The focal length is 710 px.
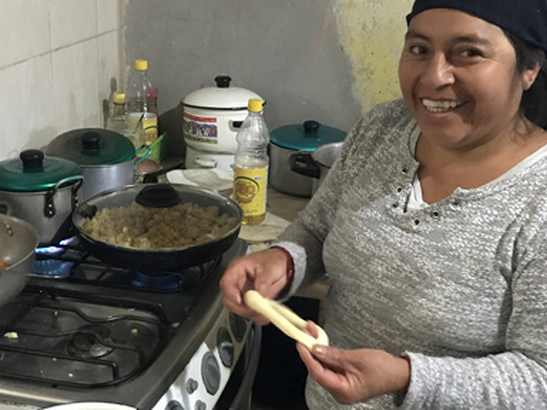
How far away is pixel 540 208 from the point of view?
0.92 metres

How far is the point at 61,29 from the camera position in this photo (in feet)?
5.67

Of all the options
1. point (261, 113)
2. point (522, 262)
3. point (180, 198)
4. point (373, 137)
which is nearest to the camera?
point (522, 262)

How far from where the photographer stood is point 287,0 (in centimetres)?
198

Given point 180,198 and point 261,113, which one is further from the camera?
point 261,113

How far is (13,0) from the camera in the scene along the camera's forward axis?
58.9 inches

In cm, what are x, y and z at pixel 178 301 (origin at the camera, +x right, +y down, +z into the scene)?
(-16, 16, 120)

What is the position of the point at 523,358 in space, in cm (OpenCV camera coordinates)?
(32, 20, 91)

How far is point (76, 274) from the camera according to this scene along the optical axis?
50.7 inches

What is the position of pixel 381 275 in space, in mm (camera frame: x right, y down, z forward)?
(158, 104, 1037)

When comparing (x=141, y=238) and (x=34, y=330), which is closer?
(x=34, y=330)

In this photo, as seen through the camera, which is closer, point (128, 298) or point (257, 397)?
point (128, 298)

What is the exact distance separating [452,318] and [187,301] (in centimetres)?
45

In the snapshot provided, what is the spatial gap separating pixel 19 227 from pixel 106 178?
314 millimetres

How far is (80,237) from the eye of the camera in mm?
1256

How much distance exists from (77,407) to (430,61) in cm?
63

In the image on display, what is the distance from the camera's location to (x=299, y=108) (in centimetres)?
207

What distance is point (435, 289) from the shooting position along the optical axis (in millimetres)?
983

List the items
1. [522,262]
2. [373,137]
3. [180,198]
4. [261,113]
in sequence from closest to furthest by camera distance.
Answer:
[522,262] < [373,137] < [180,198] < [261,113]

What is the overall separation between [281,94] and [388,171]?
103 cm

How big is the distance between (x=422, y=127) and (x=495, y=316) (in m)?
0.28

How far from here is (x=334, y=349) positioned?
91 centimetres

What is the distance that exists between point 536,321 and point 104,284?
0.72 metres
